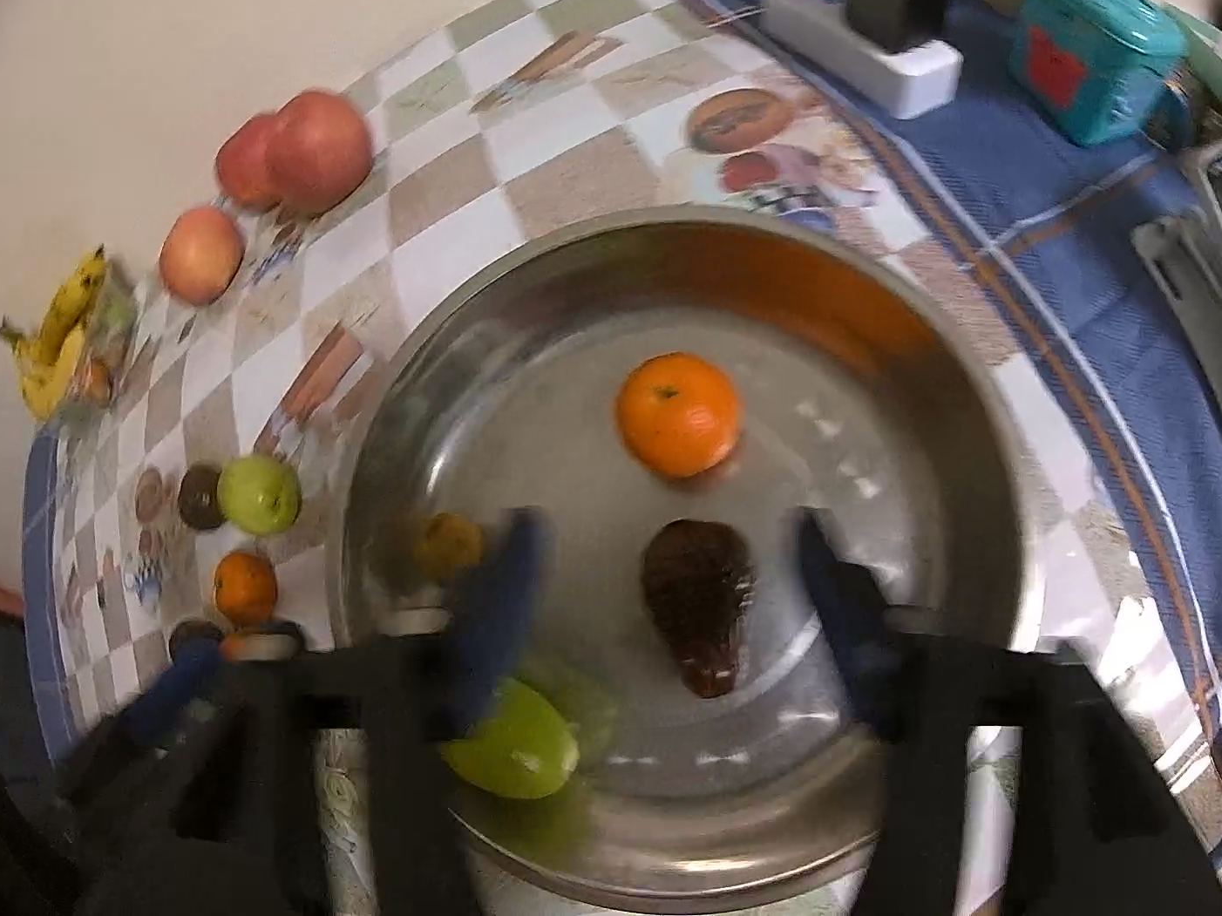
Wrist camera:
**how far is the white power strip at x=802, y=16 from the green fruit at x=521, y=752 in real life
Answer in cm. Answer in JSON.**
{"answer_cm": 34.8}

**Tell me if the round orange at x=675, y=410 is wider than 2 cm. Answer in JSON.**
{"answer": true}

**Work out how far the green fruit at x=521, y=752 is from the camera's viewpoint. Answer in cm. Answer in JSON.**
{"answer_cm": 12.6}

**I'd like the distance from the camera to the round orange at x=675, y=410. Answer in cm. Answer in JSON.**
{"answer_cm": 15.8}

